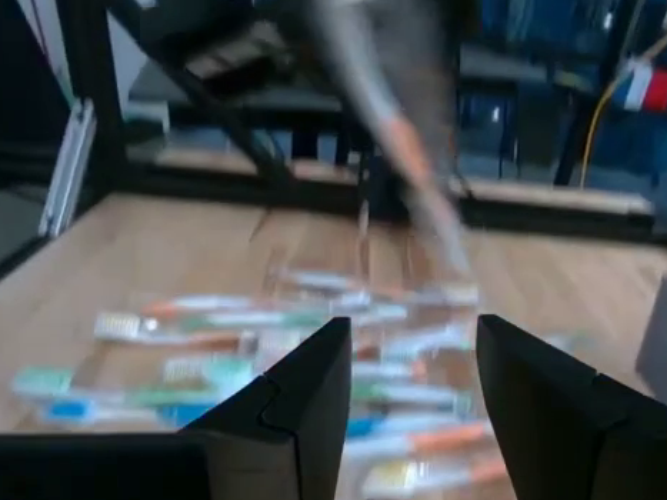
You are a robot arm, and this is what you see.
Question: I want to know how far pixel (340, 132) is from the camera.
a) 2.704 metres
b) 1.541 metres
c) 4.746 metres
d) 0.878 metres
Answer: d

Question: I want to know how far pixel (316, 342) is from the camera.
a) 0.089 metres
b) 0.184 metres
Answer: a

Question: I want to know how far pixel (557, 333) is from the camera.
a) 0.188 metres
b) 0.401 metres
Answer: b

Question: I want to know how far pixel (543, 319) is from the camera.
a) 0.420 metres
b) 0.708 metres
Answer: a

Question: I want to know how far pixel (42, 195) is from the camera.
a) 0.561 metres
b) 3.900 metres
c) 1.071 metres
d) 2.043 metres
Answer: a

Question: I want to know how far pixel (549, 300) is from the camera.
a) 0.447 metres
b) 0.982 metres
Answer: a

